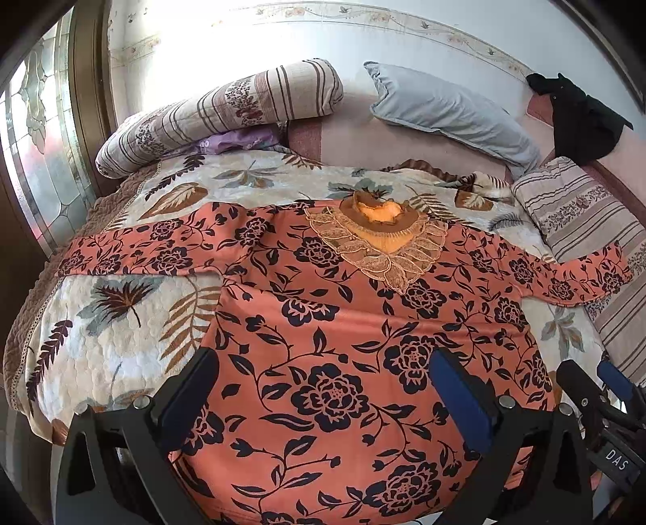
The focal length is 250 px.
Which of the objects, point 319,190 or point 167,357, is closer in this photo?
point 167,357

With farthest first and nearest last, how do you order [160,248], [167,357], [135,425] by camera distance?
[160,248], [167,357], [135,425]

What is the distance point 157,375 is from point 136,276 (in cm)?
18.5

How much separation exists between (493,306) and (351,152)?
21.07 inches

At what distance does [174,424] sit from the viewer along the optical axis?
0.062m

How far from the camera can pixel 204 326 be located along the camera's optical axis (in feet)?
0.909

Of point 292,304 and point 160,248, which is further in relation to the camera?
point 160,248

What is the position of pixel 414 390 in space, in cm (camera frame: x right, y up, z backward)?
(10.0, -12.3, -23.7)

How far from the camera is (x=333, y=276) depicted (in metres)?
0.357

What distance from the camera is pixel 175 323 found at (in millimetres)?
273

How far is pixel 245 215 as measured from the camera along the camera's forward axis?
1.386ft

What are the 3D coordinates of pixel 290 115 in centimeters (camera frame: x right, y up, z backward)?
(-7.7, 39.9, -51.2)

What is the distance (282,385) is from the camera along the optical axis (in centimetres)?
23.5

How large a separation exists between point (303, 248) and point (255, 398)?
0.242 meters

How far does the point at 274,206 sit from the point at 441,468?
47.9 centimetres

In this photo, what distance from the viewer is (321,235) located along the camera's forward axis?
1.363 feet

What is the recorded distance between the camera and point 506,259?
414 mm

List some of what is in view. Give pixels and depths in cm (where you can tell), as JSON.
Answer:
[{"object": "striped bolster", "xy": [218, 113], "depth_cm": 45.4}, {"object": "window", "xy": [36, 154]}, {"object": "leaf-print quilt", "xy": [121, 315], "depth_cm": 26.4}]
